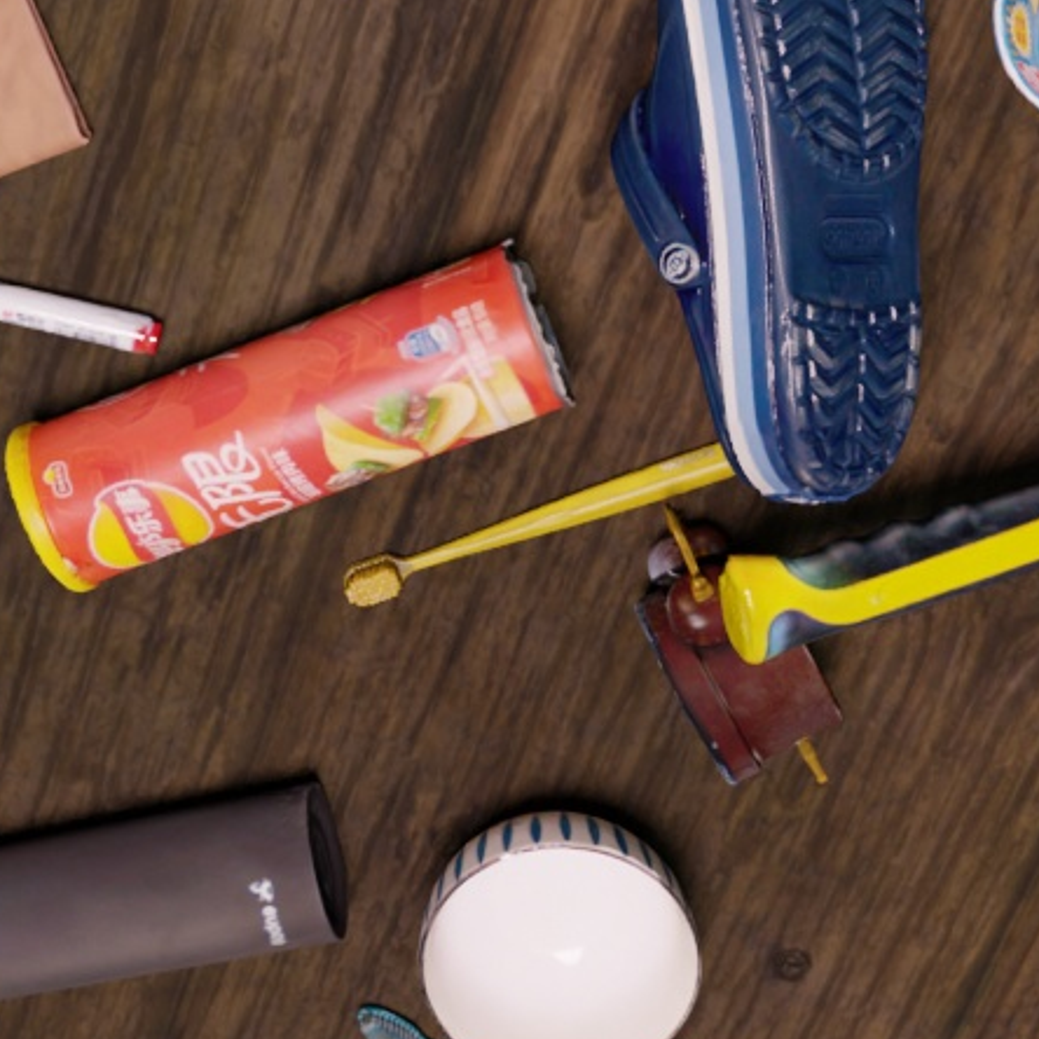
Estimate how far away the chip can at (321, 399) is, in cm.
84.3
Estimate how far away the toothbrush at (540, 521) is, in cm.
87.6
